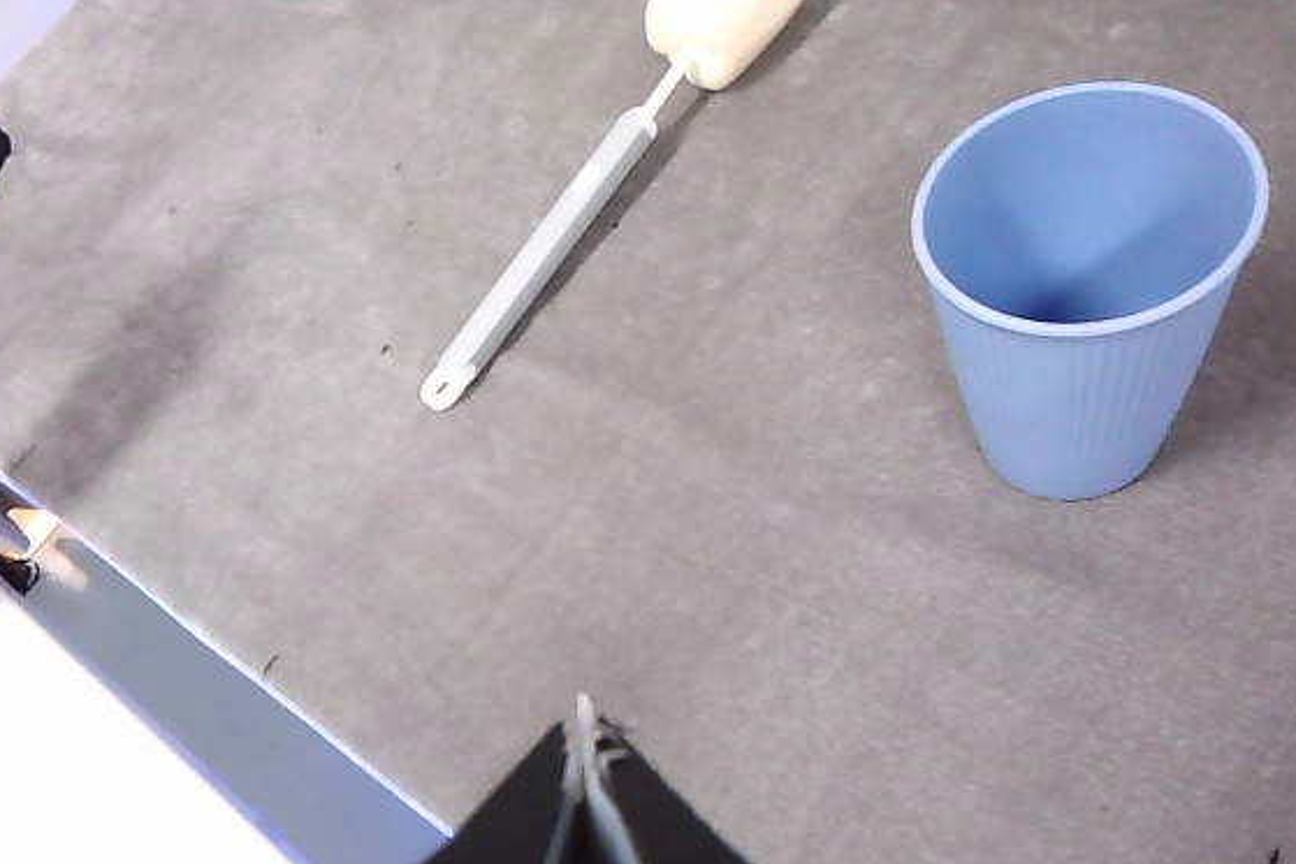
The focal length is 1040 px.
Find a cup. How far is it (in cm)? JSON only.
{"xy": [1088, 221], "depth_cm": 31.0}
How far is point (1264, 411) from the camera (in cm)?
33.6
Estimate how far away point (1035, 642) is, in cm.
32.8
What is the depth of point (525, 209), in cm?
50.2
